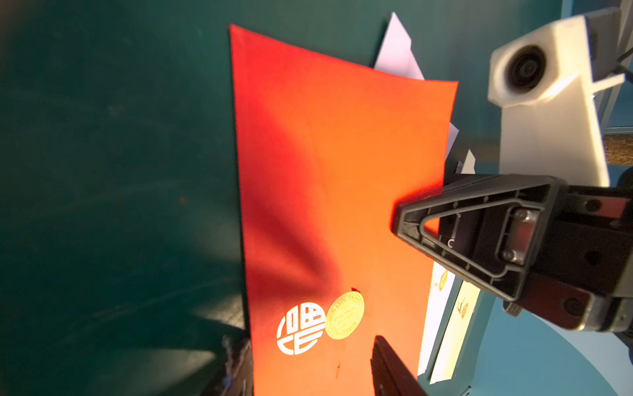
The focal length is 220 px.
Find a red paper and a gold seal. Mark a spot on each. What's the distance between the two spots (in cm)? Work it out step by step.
Red paper: at (341, 128), depth ≈ 9.5 cm
Gold seal: at (344, 316), depth ≈ 12.1 cm
Difference in the image plane ≈ 8.6 cm
Depth difference = 12.1 − 9.5 = 2.6 cm
Total distance = √(difference in the image plane² + depth difference²) = √(8.6² + 2.6²) = 9.0 cm
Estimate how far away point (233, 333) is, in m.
0.088
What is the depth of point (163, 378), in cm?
7.4
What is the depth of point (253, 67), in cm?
7.1
